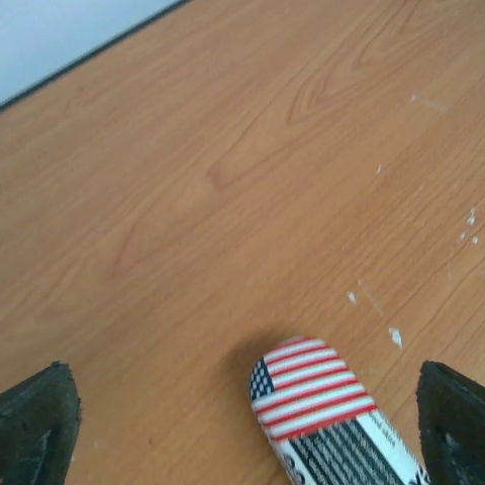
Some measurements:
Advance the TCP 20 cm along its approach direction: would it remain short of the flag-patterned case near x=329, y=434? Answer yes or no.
No

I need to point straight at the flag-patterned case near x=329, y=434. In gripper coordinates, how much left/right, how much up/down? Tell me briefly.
You'd move 4.3 cm to the right and 9.9 cm down.

